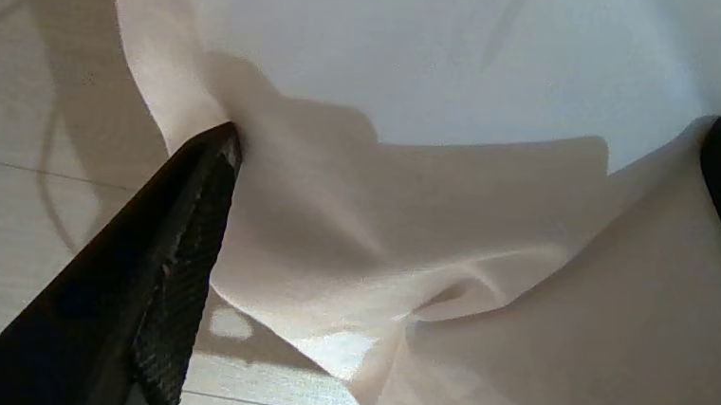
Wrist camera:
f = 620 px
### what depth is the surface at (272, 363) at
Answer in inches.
approximately 26.9in

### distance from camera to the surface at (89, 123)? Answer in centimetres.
approximately 65.6cm

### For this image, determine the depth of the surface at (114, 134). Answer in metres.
approximately 0.658m

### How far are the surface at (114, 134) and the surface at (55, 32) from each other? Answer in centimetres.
approximately 11.6cm

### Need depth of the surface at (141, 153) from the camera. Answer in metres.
approximately 0.660m

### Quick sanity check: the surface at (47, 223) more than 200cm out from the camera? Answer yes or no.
no

